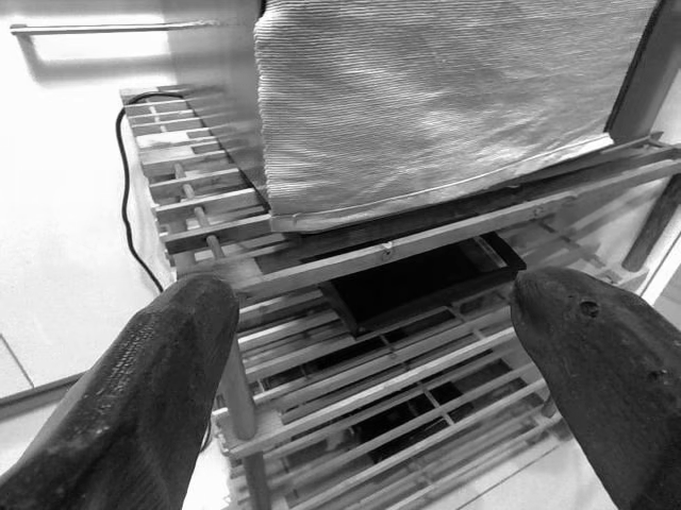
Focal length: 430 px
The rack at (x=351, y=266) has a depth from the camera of 0.303 meters.
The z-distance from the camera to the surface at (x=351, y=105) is 0.250 meters.
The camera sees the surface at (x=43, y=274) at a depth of 0.704 meters.
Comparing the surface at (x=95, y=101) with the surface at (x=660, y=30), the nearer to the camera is the surface at (x=660, y=30).
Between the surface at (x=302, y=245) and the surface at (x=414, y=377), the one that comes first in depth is the surface at (x=302, y=245).
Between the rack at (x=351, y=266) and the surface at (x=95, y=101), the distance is 0.508 meters.
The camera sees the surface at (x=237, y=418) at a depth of 0.361 meters.
